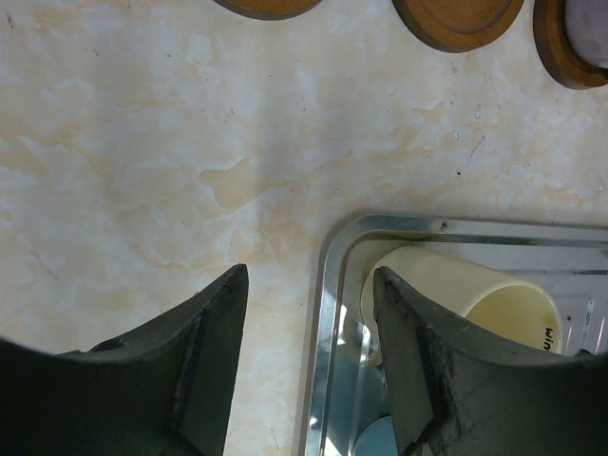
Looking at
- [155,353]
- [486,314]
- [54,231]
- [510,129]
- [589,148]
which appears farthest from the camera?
[589,148]

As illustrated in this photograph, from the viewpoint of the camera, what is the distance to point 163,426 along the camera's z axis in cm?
6.8

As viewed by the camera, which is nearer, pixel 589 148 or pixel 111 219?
pixel 111 219

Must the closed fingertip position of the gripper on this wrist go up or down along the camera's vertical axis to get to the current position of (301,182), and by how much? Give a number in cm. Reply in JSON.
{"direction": "up", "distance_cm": 4.9}

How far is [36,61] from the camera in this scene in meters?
0.187

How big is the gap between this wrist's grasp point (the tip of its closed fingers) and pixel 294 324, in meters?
0.120

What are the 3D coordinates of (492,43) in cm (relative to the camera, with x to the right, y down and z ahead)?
(13.4, -13.5, 26.8)

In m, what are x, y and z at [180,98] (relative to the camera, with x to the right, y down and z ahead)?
(-0.074, -0.074, 0.211)

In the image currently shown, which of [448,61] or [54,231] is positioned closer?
[54,231]

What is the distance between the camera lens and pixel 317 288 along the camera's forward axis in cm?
25.7

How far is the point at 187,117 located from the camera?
214 millimetres

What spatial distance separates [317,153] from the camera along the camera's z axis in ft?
0.793

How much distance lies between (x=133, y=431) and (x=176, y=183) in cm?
17.5

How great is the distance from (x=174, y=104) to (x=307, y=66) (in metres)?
0.084

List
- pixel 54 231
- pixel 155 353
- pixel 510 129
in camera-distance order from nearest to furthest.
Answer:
pixel 155 353, pixel 54 231, pixel 510 129

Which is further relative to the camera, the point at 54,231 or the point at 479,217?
the point at 479,217

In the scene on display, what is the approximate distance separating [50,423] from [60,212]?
19.3 centimetres

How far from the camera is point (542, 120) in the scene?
29.5cm

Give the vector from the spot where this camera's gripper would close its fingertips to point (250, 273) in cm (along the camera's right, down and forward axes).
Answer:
(-3.9, 1.0, 9.3)

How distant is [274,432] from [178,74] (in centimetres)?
24.9

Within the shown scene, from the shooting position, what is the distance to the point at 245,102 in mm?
222

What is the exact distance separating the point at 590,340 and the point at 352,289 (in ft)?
0.886

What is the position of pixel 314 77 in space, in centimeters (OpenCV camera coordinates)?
(0.4, -9.5, 23.3)

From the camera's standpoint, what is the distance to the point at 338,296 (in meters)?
0.260

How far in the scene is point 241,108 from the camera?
8.75 inches

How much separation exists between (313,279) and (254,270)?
0.140 feet

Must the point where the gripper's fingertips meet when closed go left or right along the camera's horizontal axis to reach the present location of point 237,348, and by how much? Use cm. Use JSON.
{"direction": "left", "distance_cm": 2.6}
